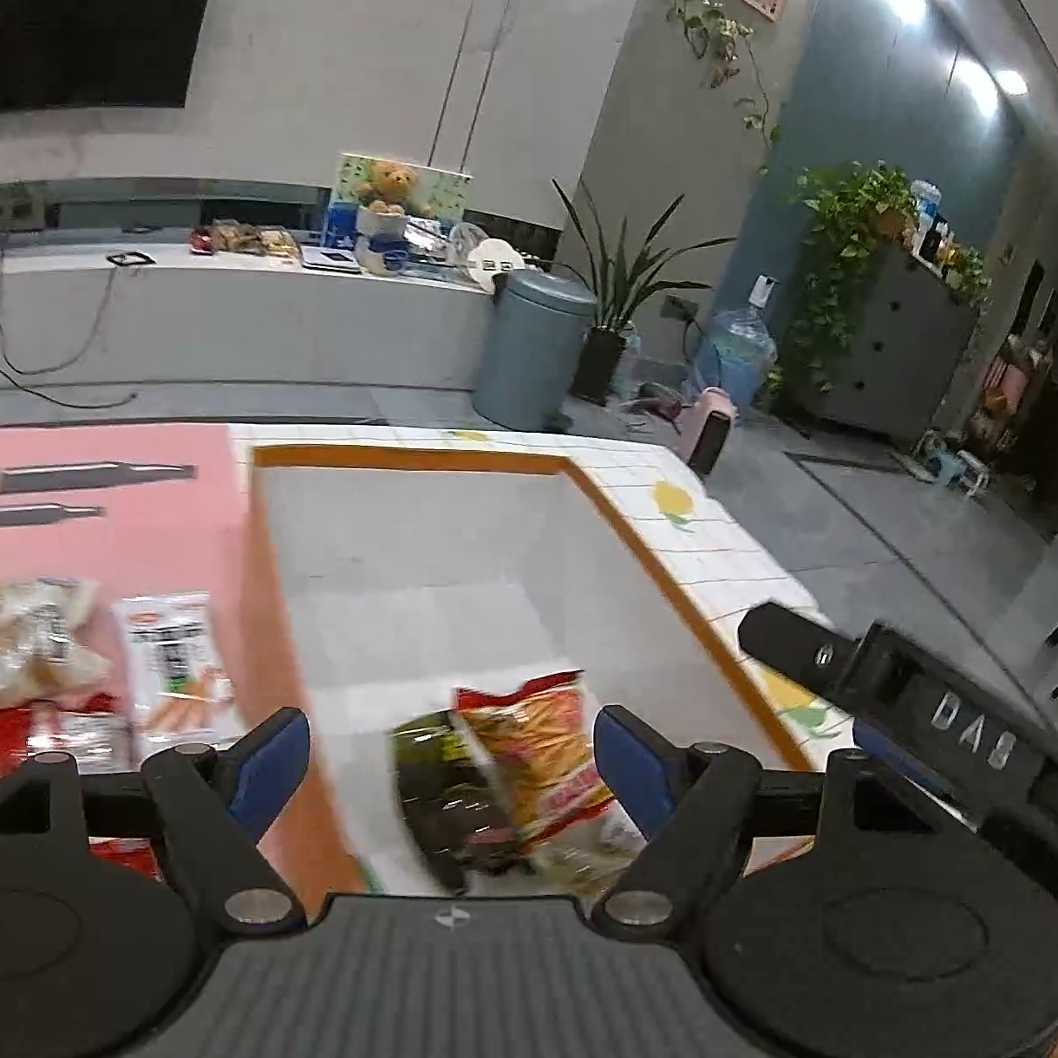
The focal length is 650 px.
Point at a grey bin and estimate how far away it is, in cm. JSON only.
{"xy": [542, 323], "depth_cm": 148.0}
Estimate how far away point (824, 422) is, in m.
2.596
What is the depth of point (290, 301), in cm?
142.7
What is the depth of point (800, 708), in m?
0.447
